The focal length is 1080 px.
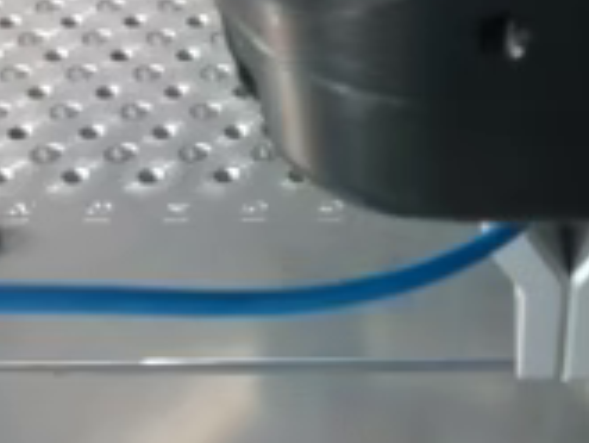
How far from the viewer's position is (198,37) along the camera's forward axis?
35.8cm

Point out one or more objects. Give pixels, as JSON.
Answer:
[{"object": "blue cable", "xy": [69, 294]}]

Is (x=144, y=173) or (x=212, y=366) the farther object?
(x=144, y=173)

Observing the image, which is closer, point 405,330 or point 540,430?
point 540,430

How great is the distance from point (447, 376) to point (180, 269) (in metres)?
0.075

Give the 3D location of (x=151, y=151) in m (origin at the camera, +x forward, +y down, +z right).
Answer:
(0.314, -0.019, -0.039)

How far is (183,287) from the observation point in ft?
0.882

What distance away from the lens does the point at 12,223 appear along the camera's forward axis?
0.295 m

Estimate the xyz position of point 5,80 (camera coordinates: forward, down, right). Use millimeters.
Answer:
(349, -41, -85)

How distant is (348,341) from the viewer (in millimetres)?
249

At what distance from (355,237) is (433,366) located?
49mm

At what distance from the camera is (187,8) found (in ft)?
1.224

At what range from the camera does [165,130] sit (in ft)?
1.057

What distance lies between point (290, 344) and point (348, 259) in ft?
0.103

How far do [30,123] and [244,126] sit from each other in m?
0.061

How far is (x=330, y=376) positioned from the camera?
0.241 m

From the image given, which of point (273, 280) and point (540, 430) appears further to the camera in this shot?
point (273, 280)

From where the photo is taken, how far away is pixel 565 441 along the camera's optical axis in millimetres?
220
